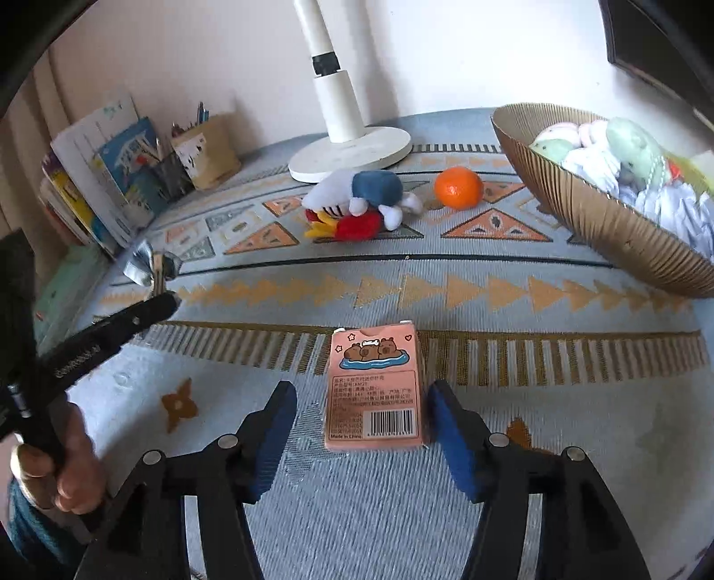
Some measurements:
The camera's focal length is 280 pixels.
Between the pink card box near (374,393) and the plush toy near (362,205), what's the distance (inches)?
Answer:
I get 5.3 inches.
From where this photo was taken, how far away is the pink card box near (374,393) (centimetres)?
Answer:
Estimated at 11.0 centimetres.
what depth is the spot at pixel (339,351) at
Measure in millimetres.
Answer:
The spot at pixel (339,351) sits about 125 millimetres away.
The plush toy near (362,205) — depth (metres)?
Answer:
Its depth is about 0.186 metres.
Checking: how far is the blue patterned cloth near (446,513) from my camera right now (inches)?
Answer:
It's about 3.5 inches away.
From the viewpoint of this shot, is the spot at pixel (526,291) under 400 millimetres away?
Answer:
Yes
